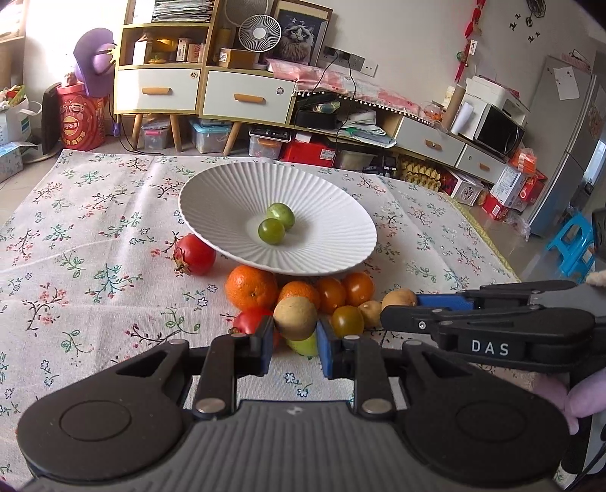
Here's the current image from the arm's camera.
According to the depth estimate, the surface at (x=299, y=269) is 23.8 cm from the camera.
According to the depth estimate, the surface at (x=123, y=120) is 101.8 cm from the camera.
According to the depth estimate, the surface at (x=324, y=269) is 23.7 cm from the camera.
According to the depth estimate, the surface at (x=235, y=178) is 33.3 cm from the camera.
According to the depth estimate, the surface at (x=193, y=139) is 119.0 cm from the camera.
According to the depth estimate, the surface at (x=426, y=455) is 4.1 cm from the camera.
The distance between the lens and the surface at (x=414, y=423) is 5.0 cm.
